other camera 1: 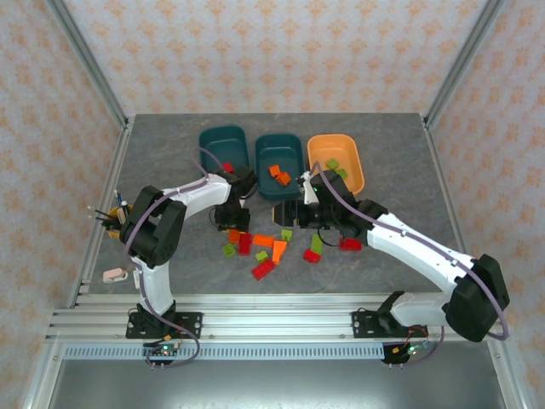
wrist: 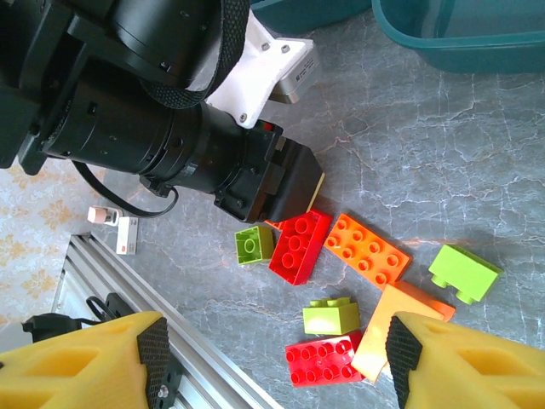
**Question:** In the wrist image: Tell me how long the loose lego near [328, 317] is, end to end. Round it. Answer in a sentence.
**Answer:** I'd say 4 centimeters.

